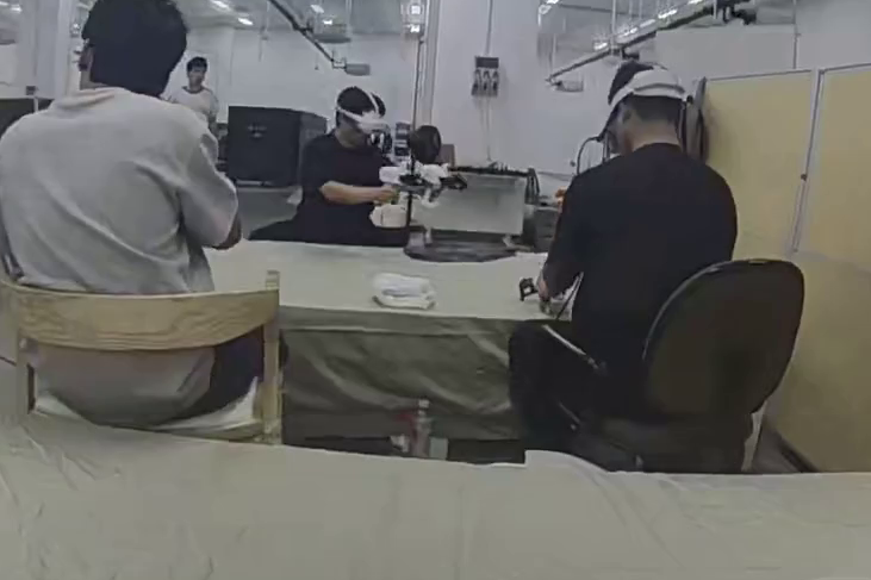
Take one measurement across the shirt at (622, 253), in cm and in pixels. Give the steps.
True span ~ 46.6 cm
Endpoints: (569, 316), (701, 162)
Span in the image = sqrt((701 - 569)**2 + (316 - 162)**2) = 203 px
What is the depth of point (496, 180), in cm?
621.0
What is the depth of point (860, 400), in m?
1.707
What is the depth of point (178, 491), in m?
0.886
